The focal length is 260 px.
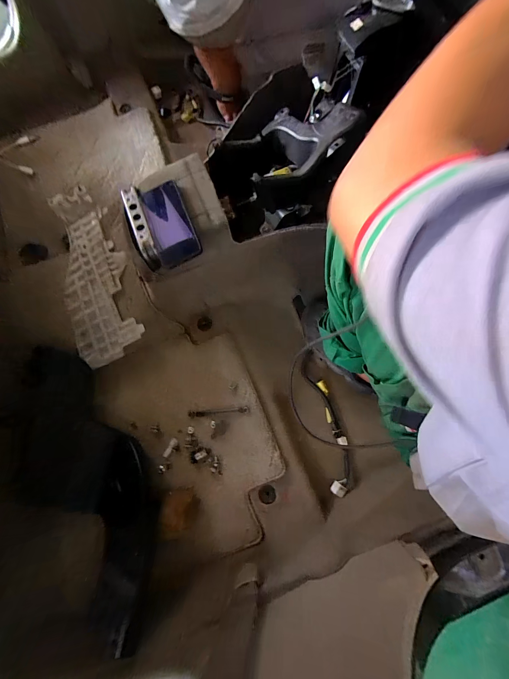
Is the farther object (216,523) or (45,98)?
(45,98)

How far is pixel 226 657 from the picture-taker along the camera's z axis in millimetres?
339

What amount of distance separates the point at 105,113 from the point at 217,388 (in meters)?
0.895

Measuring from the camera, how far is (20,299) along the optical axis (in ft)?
1.937

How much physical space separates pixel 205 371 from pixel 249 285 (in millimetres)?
222

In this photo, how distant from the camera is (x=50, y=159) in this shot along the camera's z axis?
2.436ft

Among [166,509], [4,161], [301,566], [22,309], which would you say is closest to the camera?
[301,566]

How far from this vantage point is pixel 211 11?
1.711ft

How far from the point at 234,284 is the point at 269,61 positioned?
0.579 metres

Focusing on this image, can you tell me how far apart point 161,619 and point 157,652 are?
3.5 cm

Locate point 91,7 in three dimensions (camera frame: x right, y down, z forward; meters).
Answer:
(-0.439, -0.898, 0.708)

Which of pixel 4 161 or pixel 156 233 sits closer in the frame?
pixel 156 233

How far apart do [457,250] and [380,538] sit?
521mm

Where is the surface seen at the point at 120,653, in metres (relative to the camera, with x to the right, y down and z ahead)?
(-0.204, 0.475, 0.397)

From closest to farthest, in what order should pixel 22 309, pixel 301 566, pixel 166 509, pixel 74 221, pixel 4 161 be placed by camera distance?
pixel 301 566 → pixel 166 509 → pixel 22 309 → pixel 74 221 → pixel 4 161

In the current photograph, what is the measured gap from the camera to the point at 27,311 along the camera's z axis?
0.590m

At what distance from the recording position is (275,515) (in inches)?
20.61

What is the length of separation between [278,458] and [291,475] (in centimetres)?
5.2

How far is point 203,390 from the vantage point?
59.6cm

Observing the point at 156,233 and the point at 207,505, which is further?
the point at 207,505

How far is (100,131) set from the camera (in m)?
0.779

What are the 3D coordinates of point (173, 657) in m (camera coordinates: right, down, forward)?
(-0.119, 0.468, 0.386)

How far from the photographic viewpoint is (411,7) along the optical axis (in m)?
0.374
